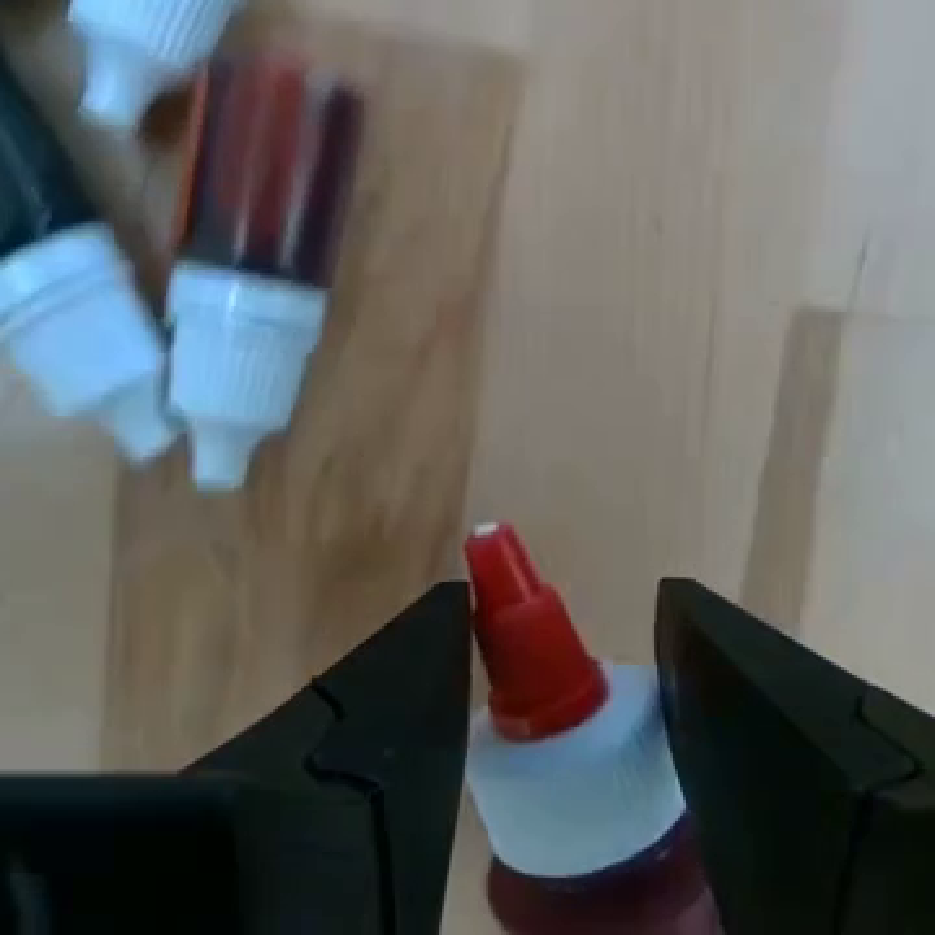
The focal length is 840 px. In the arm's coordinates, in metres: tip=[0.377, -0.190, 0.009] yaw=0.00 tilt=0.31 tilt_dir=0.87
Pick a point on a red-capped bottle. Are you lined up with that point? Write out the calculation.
Red-capped bottle: at (541, 715)
Going straight down, the gripper lands at: (571, 622)
Error right in the image ≈ -0.006 m
Error up in the image ≈ -0.009 m
Image right, in the arm's axes = (cos(yaw), sin(yaw)) = (cos(0.00), sin(0.00)) = (1.000, 0.000)
Image up, in the arm's axes = (-sin(yaw), cos(yaw)) = (0.000, 1.000)
Move = error right × image right + error up × image up = -0.006 × (1.000, 0.000) + (-0.009) × (0.000, 1.000) = (-0.006, -0.009) m
New position = tip + move = (0.377, -0.190) + (-0.006, -0.009) = (0.371, -0.199) m
Length of the move = √((-0.006)² + (-0.009)²) = 0.011 m
Lined up (within 0.02 m)? 0.011 < 0.02, so yes
